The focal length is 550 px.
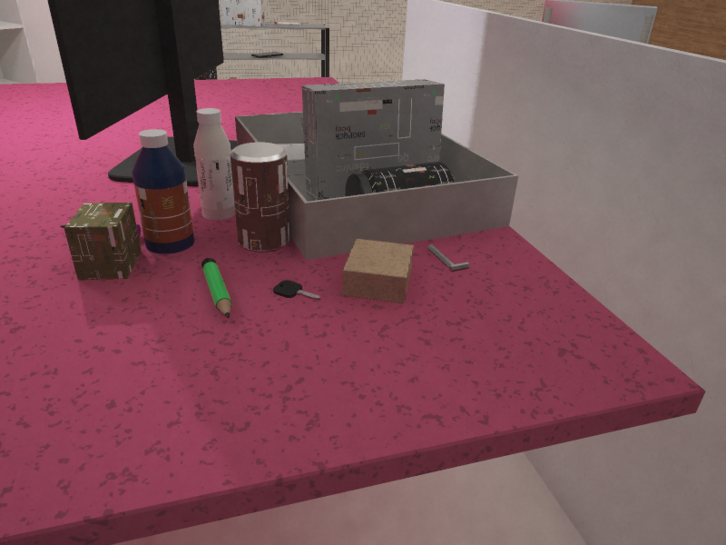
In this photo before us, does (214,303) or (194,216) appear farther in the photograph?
(194,216)

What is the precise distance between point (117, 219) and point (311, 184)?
0.295 meters

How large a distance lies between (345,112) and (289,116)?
25.7 cm

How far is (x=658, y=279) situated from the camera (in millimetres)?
822

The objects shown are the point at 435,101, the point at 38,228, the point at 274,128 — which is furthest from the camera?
the point at 274,128

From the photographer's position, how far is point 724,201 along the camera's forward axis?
27.65 inches

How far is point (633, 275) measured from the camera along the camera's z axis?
86.9 centimetres

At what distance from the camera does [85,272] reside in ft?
1.988

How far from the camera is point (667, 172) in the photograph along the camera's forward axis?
2.570 feet

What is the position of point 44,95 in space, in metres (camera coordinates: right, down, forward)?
(-0.776, -0.429, 1.330)

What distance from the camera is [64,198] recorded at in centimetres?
80.4

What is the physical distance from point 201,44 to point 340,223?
0.566m

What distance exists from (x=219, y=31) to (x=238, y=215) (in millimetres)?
608

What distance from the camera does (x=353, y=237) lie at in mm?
680

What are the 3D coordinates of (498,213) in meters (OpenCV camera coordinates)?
(0.187, -0.081, 0.755)

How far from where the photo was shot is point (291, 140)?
3.290 ft

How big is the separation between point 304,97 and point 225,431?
50.7cm

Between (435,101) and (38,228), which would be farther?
(435,101)

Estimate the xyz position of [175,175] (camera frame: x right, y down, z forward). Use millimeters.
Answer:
(-217, -112, 633)

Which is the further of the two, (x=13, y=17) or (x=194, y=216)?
(x=13, y=17)

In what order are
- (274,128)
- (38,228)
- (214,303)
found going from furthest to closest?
(274,128) > (38,228) > (214,303)

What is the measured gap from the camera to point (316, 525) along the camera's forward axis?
3.563 ft

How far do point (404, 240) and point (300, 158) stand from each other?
286 millimetres
